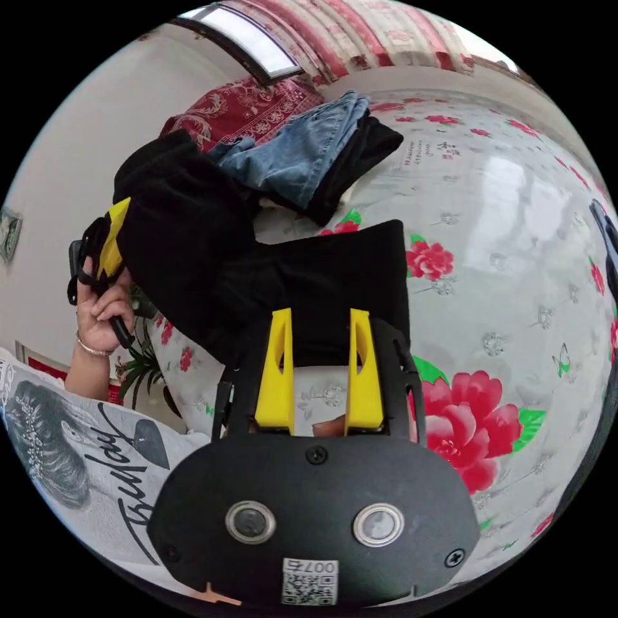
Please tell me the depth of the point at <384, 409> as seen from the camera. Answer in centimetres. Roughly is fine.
6 cm
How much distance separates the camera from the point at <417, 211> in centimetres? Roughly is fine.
30 cm
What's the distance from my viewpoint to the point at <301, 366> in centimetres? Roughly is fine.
32 cm
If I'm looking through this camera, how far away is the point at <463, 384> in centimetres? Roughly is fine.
19 cm
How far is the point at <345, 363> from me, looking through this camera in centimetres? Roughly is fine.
28 cm
